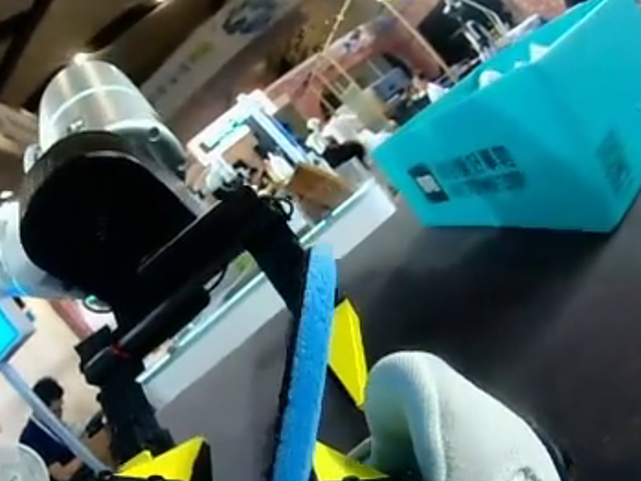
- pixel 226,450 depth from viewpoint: 0.375 m
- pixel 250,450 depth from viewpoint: 0.344 m
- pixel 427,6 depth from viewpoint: 5.300 m
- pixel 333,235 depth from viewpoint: 1.282 m
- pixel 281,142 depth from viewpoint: 2.708 m
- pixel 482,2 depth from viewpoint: 4.851 m
